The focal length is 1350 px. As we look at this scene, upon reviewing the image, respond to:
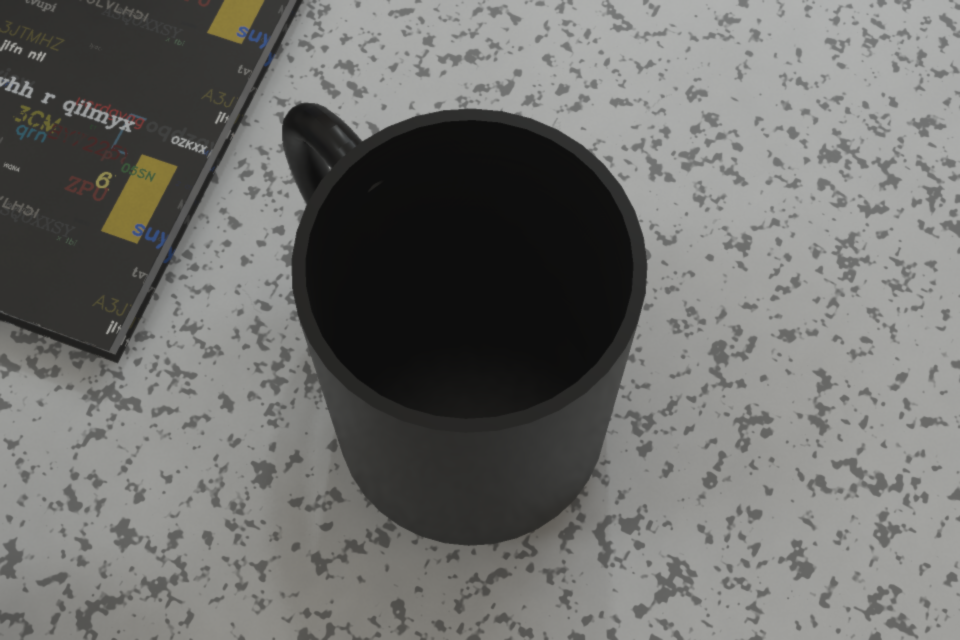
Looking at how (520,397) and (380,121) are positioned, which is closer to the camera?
(520,397)

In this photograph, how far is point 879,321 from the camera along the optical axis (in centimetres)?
39.7

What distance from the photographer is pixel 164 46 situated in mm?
420

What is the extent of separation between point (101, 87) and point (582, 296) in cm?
16.7

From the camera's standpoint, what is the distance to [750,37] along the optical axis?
434 mm

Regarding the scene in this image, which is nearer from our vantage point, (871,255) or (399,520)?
(399,520)

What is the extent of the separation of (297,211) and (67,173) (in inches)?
2.71

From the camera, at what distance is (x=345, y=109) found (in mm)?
424

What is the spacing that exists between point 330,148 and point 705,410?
138 millimetres

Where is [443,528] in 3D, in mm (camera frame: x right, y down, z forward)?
(-10, 55, 356)

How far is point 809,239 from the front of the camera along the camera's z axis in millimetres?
407

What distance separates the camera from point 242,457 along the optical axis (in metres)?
0.381

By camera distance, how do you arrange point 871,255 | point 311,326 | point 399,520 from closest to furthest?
1. point 311,326
2. point 399,520
3. point 871,255

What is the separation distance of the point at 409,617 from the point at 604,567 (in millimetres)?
55

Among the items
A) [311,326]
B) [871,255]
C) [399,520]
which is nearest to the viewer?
[311,326]

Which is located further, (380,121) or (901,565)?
(380,121)

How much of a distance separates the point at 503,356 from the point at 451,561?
0.198ft

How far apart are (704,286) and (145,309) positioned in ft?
0.542

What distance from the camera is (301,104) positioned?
0.331m

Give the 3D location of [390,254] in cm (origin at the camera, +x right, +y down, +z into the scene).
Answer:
(-2.3, -1.7, 35.4)

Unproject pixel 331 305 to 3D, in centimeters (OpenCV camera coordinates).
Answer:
(-3.7, -0.4, 33.4)

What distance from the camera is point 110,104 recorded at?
1.351ft

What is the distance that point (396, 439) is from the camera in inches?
11.52
